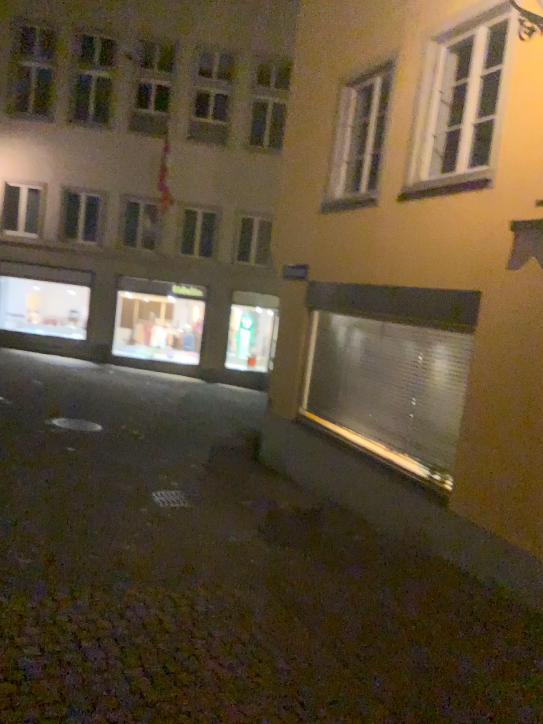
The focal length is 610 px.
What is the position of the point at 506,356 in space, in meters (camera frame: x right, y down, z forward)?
(1.79, 0.02, 4.61)

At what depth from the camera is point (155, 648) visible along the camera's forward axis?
3.28 metres

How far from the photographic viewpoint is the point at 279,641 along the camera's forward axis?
139 inches

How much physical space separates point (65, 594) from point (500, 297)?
378cm

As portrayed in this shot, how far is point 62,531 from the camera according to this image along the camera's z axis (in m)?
4.82

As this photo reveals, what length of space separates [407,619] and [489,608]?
2.23 ft

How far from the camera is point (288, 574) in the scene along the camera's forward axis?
15.0 ft

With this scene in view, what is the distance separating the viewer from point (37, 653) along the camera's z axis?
3.10 metres

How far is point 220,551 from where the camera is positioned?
15.9 ft

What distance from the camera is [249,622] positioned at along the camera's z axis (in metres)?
3.74

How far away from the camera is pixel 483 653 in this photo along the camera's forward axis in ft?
11.9

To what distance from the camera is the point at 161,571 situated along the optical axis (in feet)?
14.2

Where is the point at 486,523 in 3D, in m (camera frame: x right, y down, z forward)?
(1.71, 1.34, 4.82)

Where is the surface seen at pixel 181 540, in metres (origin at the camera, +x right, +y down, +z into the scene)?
(-0.73, 1.53, 4.98)
